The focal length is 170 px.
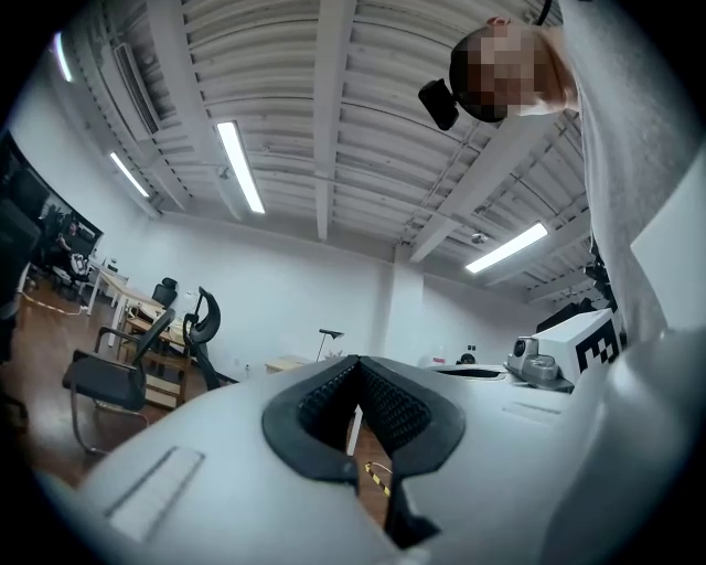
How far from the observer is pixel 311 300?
8.219ft

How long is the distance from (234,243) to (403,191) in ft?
9.425

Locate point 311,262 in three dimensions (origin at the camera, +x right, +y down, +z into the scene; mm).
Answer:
(-714, -273, 2697)

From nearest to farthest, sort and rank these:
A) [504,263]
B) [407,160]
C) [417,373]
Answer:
[417,373]
[407,160]
[504,263]

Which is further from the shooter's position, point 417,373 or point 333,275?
point 333,275

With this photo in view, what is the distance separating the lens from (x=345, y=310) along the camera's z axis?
2548 millimetres

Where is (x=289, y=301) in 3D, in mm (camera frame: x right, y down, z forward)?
(-1001, 358, 2443)

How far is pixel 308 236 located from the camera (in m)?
2.758

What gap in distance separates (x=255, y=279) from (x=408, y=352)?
2.620 metres

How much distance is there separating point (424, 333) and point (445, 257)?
1.532 m

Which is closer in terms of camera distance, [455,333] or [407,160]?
[407,160]

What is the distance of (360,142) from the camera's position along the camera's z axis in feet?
4.775

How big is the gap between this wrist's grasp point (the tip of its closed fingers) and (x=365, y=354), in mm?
2535

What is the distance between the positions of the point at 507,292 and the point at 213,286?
19.964 feet

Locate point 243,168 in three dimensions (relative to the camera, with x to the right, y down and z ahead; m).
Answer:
(-1.089, -1.079, 1.268)

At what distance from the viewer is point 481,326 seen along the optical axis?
2797mm

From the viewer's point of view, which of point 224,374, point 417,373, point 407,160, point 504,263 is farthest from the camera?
point 504,263

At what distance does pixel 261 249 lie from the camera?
8.591 ft

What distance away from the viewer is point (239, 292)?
92.23 inches

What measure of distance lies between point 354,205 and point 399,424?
2536mm

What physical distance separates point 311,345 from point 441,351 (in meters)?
1.943

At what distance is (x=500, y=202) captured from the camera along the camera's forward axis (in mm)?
1594

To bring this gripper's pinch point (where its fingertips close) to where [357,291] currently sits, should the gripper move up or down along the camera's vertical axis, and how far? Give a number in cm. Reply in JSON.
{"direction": "down", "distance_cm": 16.3}

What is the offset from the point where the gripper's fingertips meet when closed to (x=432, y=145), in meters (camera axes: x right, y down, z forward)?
(0.765, -1.377, 1.185)

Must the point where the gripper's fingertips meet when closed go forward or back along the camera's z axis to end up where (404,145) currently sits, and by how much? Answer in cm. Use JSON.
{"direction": "forward", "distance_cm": 127.0}

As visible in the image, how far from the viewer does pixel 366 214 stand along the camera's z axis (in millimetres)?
2451

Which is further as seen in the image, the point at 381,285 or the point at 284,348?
the point at 381,285
